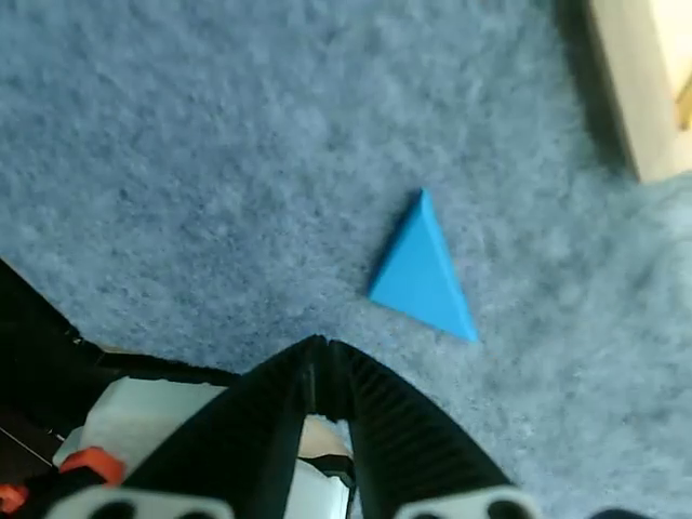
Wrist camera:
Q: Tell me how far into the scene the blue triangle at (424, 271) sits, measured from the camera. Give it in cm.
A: 13.3cm.
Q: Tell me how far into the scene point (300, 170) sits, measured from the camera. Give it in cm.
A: 12.2cm.
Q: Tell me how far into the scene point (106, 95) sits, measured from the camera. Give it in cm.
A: 11.7cm.
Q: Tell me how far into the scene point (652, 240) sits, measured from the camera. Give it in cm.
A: 12.3cm.
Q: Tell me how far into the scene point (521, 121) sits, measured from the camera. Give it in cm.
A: 11.0cm.
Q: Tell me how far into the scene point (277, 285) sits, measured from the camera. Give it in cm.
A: 14.3cm.
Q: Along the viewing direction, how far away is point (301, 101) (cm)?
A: 11.3cm.
